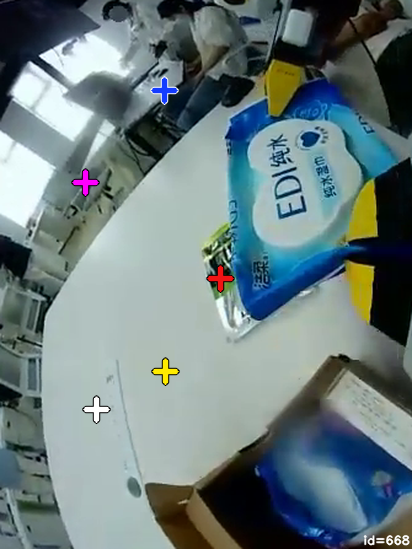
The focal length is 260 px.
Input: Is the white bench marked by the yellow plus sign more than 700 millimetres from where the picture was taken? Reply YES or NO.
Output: NO.
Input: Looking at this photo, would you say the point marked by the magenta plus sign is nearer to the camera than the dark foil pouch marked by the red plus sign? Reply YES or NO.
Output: NO.
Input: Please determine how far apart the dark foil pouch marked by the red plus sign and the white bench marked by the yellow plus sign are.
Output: 156 millimetres.
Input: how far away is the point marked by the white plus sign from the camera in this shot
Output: 448 millimetres.
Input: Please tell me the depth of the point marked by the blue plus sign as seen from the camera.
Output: 636 millimetres.
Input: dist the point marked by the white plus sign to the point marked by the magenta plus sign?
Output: 2499 millimetres.
